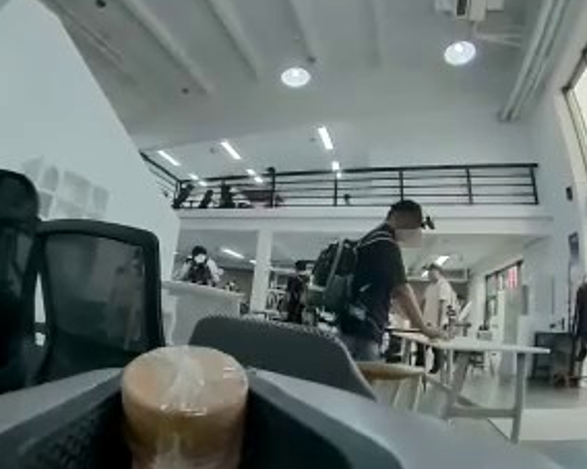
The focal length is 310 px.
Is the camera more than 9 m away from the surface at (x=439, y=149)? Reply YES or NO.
NO
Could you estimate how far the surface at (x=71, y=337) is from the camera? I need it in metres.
0.762 m
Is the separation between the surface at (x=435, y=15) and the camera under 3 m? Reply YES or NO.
NO
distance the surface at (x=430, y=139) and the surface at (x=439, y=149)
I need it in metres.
0.242 m
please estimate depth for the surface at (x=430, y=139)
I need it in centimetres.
581.3 cm
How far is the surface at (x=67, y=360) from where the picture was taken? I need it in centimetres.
74.3 cm
